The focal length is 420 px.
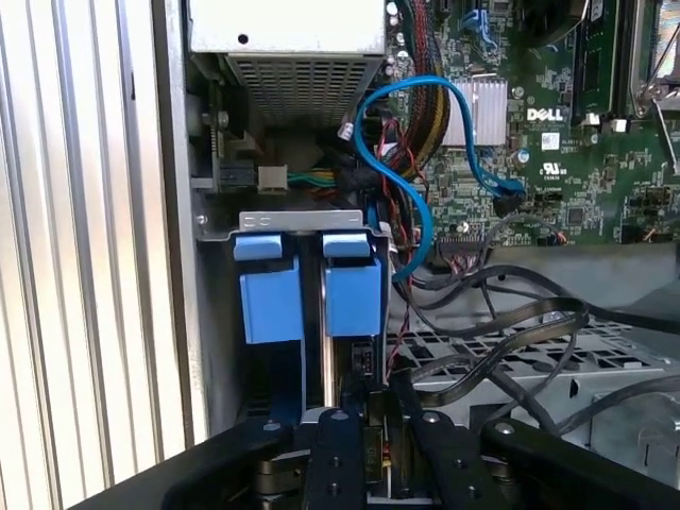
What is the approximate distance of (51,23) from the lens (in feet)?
0.89

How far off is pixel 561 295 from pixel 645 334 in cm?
6.4

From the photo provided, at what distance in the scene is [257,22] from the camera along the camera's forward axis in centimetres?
13.1

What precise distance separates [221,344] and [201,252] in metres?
0.06

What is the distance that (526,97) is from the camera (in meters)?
0.29

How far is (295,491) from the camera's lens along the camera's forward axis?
0.10 m

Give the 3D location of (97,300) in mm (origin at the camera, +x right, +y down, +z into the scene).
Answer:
(-172, 28, 297)

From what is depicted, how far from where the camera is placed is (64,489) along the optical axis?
12.25 inches

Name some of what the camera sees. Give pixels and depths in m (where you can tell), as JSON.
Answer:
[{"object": "blue data cable", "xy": [425, 220]}, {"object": "disk", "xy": [351, 302], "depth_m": 0.156}, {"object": "black connector", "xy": [361, 360], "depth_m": 0.166}, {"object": "loose black cables", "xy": [519, 316]}]

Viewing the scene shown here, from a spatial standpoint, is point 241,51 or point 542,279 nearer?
point 241,51

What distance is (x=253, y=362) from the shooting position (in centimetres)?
28.5

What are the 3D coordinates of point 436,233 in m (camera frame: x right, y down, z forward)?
(0.068, -0.019, 0.295)

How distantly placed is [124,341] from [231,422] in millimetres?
140

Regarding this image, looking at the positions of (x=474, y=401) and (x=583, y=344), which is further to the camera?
(x=583, y=344)

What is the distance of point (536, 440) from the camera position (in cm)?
9.5

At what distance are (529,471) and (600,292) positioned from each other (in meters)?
0.29

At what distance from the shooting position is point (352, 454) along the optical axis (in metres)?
0.09

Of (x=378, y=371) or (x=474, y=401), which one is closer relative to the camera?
(x=378, y=371)
